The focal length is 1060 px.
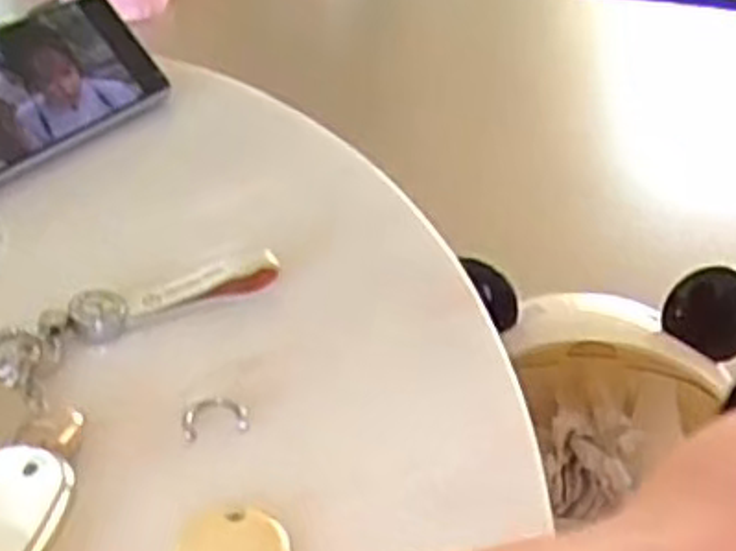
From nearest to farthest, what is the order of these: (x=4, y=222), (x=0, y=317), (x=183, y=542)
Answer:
1. (x=183, y=542)
2. (x=0, y=317)
3. (x=4, y=222)

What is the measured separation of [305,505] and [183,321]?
122 millimetres

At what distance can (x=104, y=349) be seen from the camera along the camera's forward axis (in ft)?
1.48

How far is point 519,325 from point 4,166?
0.34m

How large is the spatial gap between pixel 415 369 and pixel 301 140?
20.9 centimetres

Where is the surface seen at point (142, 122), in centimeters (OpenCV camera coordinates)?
(-12.9, -8.7, 61.8)

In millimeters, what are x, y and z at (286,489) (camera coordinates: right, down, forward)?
(-29, 76, 375)

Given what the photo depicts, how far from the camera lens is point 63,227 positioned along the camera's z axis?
0.51 meters

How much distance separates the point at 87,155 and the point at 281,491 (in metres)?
0.27

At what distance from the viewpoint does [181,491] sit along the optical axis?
373 mm

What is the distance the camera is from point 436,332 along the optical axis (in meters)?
0.47

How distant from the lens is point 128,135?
0.60 meters

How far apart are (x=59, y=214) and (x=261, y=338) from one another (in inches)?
5.33

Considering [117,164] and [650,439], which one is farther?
[650,439]

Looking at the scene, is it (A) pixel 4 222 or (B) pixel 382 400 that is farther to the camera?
(A) pixel 4 222

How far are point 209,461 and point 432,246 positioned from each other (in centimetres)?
17.5

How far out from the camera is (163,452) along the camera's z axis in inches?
15.36

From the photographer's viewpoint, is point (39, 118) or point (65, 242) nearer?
point (65, 242)

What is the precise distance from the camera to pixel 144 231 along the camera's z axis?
0.53m

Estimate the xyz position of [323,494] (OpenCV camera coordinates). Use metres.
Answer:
(-0.016, 0.078, 0.376)

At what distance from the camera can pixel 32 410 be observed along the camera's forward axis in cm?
40.5

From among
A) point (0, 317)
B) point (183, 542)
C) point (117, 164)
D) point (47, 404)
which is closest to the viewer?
point (183, 542)

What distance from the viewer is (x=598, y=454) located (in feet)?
2.37
